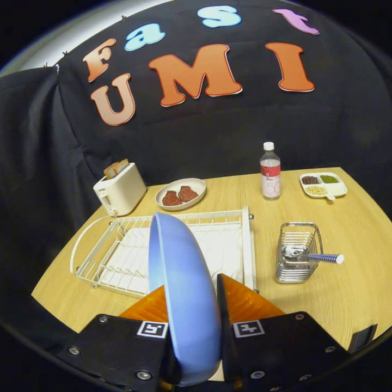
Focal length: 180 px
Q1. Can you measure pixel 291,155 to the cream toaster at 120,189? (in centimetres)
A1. Approx. 69.1 centimeters

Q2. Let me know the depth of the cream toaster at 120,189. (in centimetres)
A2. Approx. 59.1 centimeters

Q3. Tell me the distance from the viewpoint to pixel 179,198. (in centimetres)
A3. Approx. 62.8 centimeters

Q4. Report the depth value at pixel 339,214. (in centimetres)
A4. Approx. 36.4 centimeters

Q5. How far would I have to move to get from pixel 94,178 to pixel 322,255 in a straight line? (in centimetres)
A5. Approx. 114.3 centimeters

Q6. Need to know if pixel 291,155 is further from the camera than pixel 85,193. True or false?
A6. False

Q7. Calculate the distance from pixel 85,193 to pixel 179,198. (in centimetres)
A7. Approx. 69.7 centimeters

